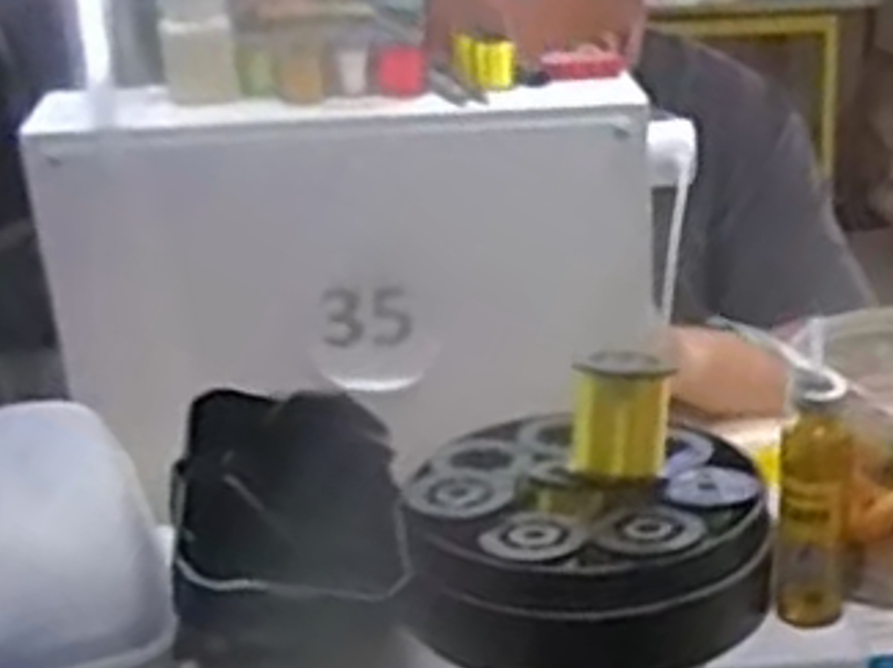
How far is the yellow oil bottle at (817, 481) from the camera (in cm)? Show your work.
Edges: (821, 368), (807, 628)
Actual span ≈ 6.7 cm
Span in the image = √((821 − 807)² + (628 − 368)²) = 260 px
Focal length ≈ 1590 px
Depth = focal length × actual span ÷ span in the image = 1590 × 6.7 ÷ 260 = 41.0 cm
